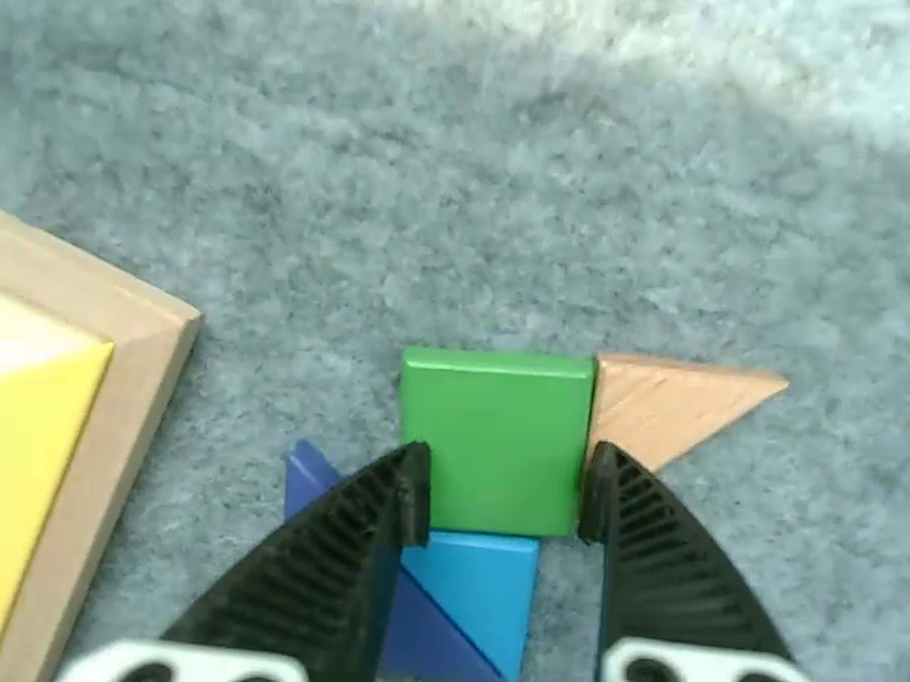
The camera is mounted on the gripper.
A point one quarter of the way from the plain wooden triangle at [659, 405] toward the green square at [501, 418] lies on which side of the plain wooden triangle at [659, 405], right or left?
Left
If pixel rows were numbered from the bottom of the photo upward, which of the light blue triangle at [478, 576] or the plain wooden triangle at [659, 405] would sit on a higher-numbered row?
The plain wooden triangle
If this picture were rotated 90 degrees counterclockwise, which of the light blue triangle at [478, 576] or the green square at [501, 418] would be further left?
The green square
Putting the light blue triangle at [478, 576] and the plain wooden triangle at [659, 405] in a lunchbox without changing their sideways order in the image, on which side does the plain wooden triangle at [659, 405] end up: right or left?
Right
